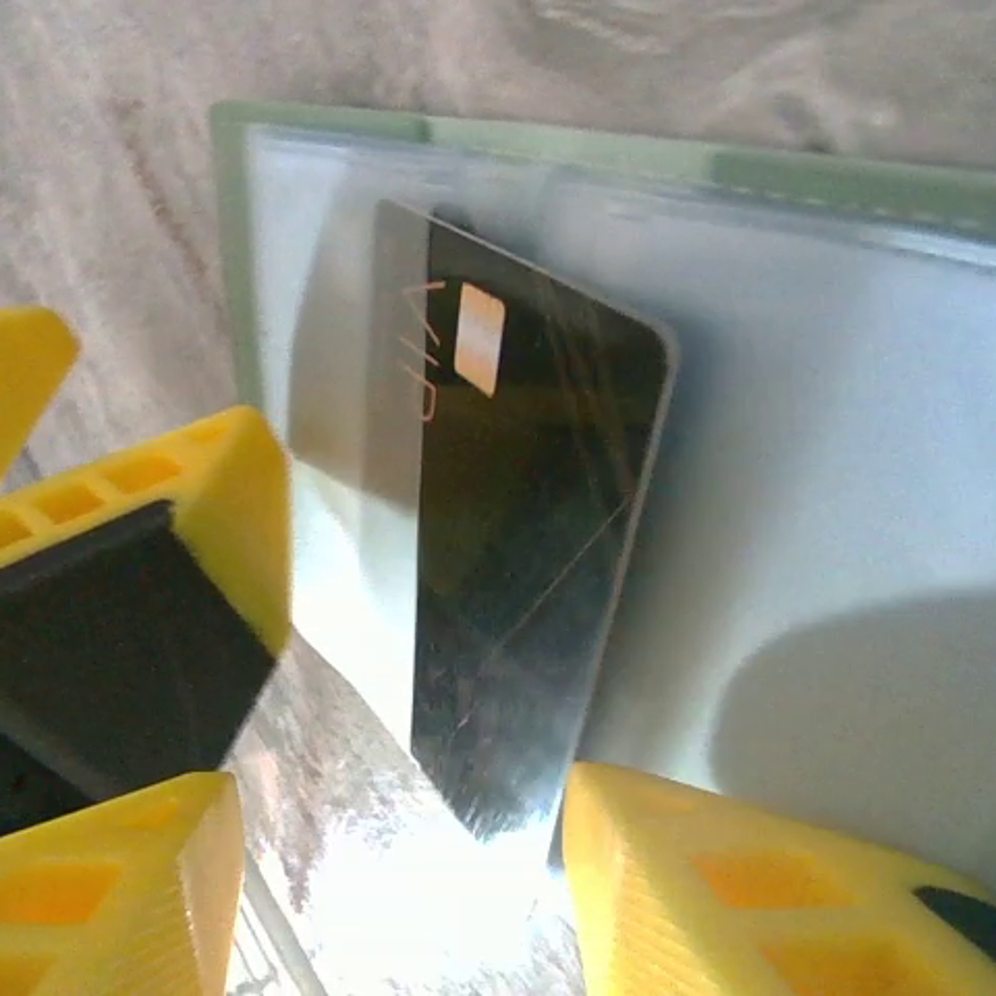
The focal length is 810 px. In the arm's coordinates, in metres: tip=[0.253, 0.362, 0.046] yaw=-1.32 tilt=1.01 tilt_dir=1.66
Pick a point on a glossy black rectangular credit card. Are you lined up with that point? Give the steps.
Glossy black rectangular credit card: at (528, 561)
Going straight down, the gripper lands at: (580, 728)
Offset right in the picture ≈ -0.010 m
Offset up in the picture ≈ 0.020 m
Picture right, in the arm's axes = (cos(yaw), sin(yaw)) = (cos(-1.32), sin(-1.32)) = (0.248, -0.969)
Picture up, in the arm's axes = (-sin(yaw), cos(yaw)) = (0.969, 0.248)
Move = offset right × picture right + offset up × picture up = -0.010 × (0.248, -0.969) + 0.020 × (0.969, 0.248) = (0.017, 0.015) m
New position = tip + move = (0.253, 0.362) + (0.017, 0.015) = (0.270, 0.377) m
Length of the move = √(0.017² + 0.015²) = 0.023 m
Lined up (within 0.02 m)? 0.023 ≥ 0.02, so no
